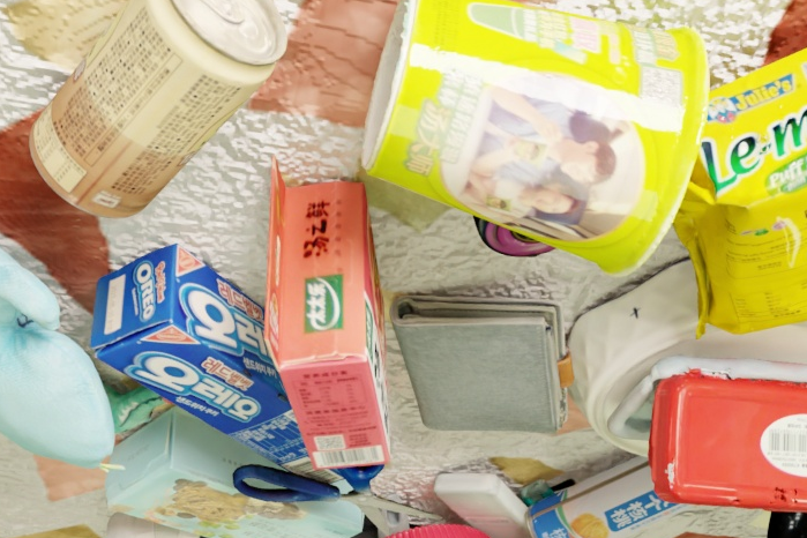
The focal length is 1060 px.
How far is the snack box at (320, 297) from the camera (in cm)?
54.2
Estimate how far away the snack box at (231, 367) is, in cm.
63.5
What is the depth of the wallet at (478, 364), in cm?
67.0
